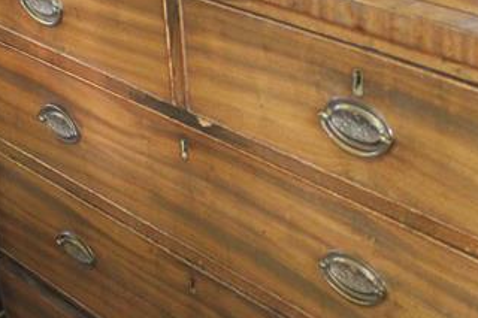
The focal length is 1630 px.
| the brass oval drawer handle at (356, 127) real-world length (cm) | 9 |
